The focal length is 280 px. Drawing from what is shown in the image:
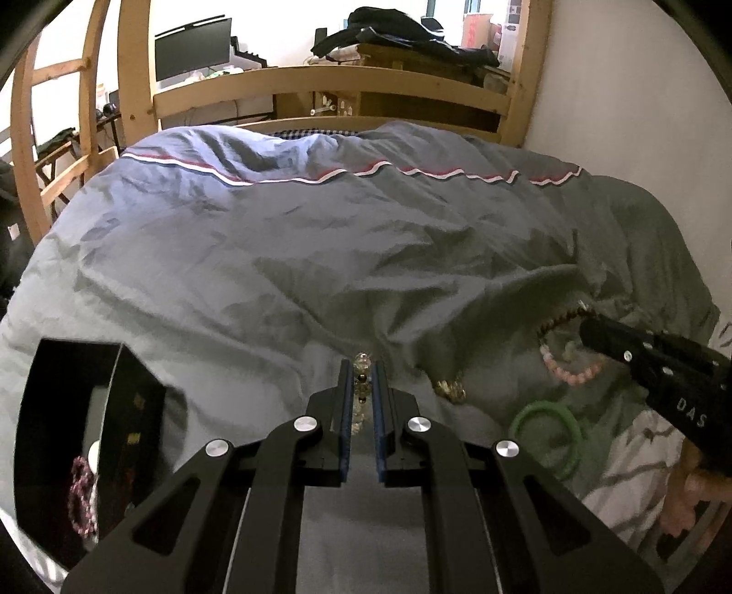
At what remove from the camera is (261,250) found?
26.6 centimetres

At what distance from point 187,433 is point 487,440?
0.718 ft

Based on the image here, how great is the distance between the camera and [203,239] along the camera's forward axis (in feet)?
0.93

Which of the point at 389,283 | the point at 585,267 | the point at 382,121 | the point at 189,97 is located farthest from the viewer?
the point at 382,121

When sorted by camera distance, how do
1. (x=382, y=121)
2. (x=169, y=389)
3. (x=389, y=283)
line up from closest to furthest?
(x=169, y=389) < (x=389, y=283) < (x=382, y=121)

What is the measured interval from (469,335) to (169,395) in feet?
0.82

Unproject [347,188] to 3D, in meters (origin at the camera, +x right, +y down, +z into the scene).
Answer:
(-0.022, -0.159, 0.363)

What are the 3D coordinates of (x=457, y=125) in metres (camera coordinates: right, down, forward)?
(0.300, -0.573, 0.735)

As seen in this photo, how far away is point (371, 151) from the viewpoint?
414 mm

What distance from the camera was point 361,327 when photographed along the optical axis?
9.11 inches

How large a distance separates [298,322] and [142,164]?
1.147 feet

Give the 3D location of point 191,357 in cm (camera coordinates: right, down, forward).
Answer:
(-13.7, 4.3, 19.3)

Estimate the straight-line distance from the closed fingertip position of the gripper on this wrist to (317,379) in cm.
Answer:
7.9

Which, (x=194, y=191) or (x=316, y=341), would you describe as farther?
(x=194, y=191)

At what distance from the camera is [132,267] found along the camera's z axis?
21.5 cm

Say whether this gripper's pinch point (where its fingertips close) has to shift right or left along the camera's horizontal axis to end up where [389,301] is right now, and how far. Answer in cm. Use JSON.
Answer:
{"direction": "right", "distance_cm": 2.2}

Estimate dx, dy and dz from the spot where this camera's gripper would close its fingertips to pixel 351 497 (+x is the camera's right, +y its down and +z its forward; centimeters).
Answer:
(-0.7, 8.3, 1.3)

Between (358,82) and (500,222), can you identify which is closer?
(500,222)

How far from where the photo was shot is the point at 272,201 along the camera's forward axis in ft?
1.09

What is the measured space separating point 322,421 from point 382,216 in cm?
27.0

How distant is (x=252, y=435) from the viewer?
0.16 meters

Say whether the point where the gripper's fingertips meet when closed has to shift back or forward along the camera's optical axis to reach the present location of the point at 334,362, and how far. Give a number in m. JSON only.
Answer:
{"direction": "forward", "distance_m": 0.081}

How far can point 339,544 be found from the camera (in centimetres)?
12.1

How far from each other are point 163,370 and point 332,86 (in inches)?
26.64

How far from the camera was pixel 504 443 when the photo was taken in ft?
0.22

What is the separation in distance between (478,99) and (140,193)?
2.808 ft
